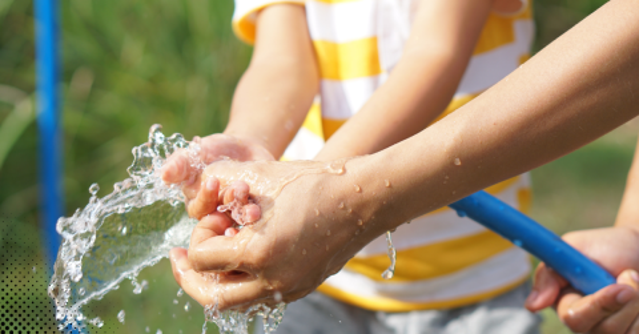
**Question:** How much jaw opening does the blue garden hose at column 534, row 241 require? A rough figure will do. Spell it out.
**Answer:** two centimetres

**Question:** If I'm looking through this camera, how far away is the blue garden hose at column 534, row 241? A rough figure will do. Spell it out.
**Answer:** sixty-three centimetres

